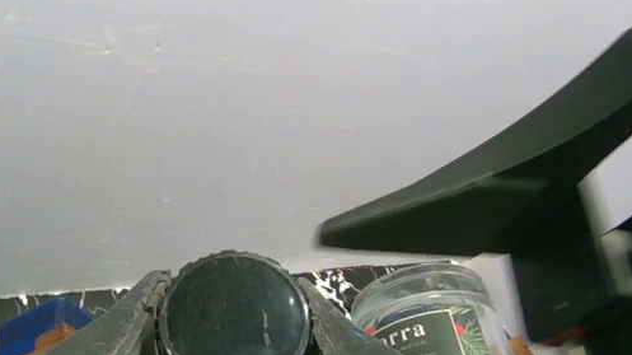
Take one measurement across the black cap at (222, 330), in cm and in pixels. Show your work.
True size ~ 2.8 cm
Edges: (159, 317), (305, 348)
Apparent size = sqrt((305 - 159)**2 + (348 - 317)**2) = 149 px
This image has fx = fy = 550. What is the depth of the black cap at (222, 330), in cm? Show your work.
Depth = focal length * true size / apparent size = 550 * 2.8 / 149 = 10.3 cm
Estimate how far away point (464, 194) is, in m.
0.18
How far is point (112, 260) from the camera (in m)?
0.59
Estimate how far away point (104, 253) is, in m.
0.58
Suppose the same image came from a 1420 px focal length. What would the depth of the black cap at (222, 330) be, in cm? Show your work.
Depth = focal length * true size / apparent size = 1420 * 2.8 / 149 = 26.7 cm
